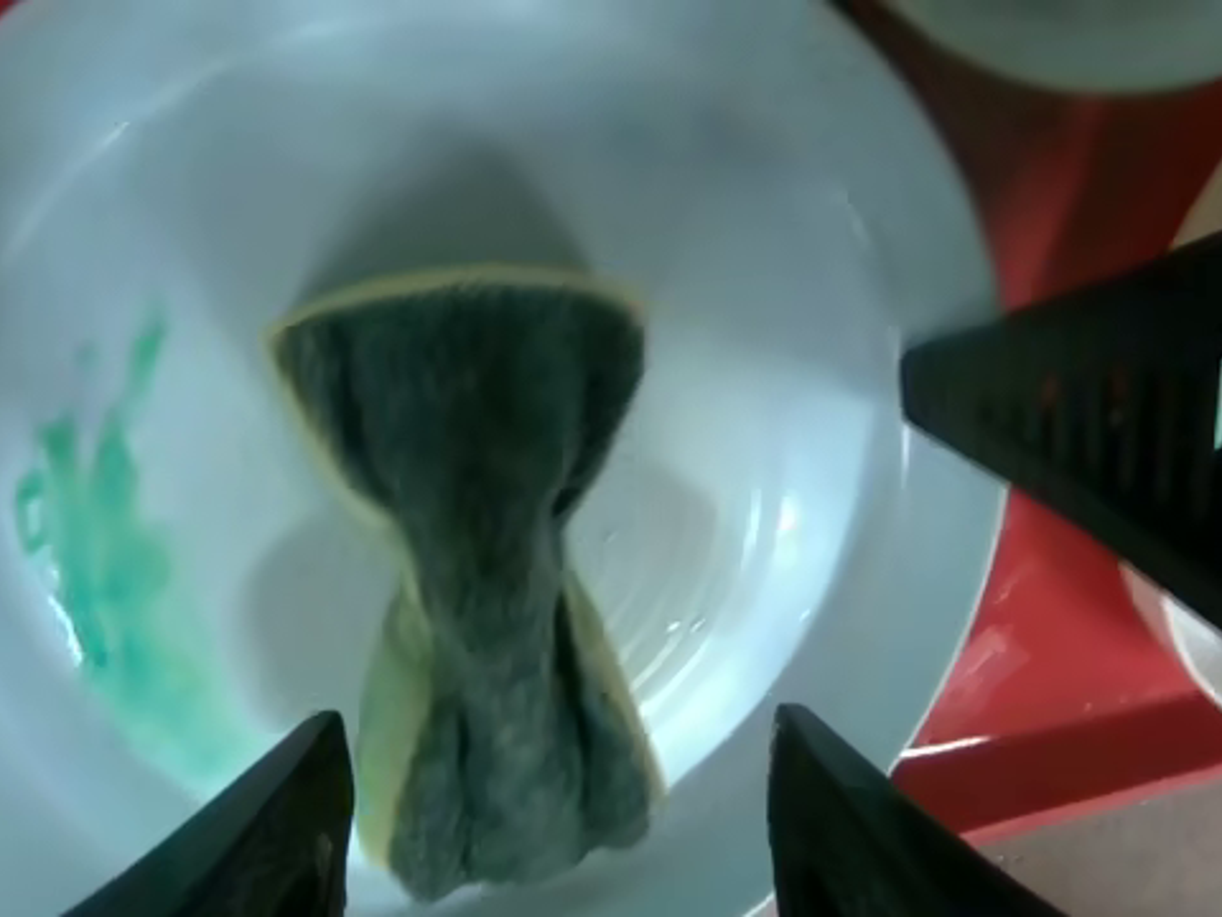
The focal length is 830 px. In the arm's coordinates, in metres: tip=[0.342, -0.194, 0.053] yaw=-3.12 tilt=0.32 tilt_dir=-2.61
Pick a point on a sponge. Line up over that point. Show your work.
Sponge: pixel (474, 510)
Going straight down, the gripper lands at: (508, 638)
Offset right in the picture: about -0.004 m
Offset up in the picture: about 0.020 m
Picture right, in the arm's axes = (cos(yaw), sin(yaw)) = (cos(-3.12), sin(-3.12)) = (-1.000, -0.022)
Picture up, in the arm's axes = (-sin(yaw), cos(yaw)) = (0.022, -1.000)
Move = offset right * picture right + offset up * picture up = -0.004 * (-1.000, -0.022) + 0.020 * (0.022, -1.000) = (0.004, -0.020) m
Goal = tip + move = (0.342, -0.194) + (0.004, -0.020) = (0.346, -0.214) m
Distance to move = sqrt(0.004^2 + (-0.020)^2) = 0.02040 m
Lined up to begin with (within 0.02 m)? 0.02040 >= 0.02, so no
